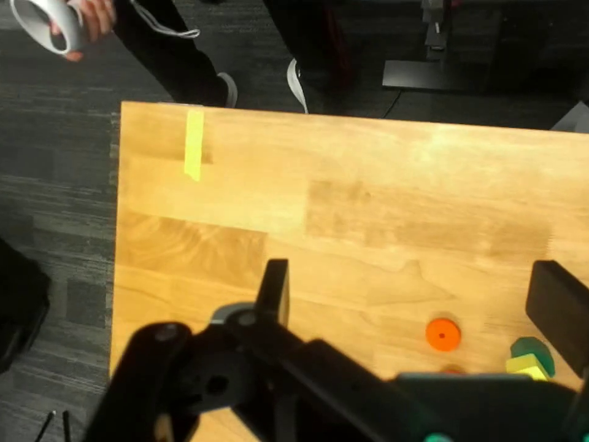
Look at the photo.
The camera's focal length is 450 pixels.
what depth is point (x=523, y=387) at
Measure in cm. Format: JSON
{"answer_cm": 9.0}
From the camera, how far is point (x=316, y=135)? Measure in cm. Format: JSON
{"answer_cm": 53.1}
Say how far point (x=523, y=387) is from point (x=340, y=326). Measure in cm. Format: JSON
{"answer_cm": 46.1}
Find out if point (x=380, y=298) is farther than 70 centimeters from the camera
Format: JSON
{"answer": false}
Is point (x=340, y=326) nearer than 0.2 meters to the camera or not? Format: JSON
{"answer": false}
